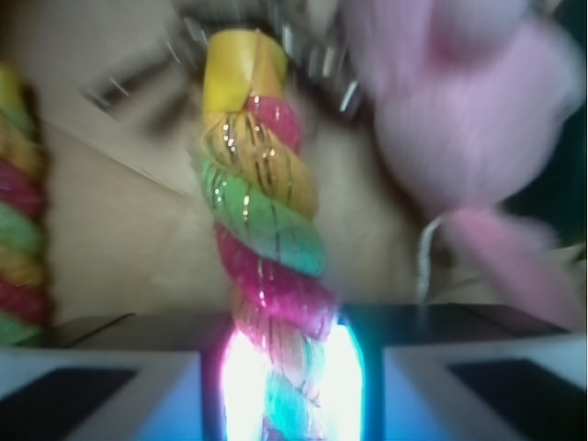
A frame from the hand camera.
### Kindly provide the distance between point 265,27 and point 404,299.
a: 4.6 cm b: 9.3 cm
b

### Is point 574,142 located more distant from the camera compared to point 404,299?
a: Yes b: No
b

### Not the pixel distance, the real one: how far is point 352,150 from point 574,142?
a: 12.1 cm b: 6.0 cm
b

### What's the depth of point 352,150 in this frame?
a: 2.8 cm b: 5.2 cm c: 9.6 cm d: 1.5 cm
c

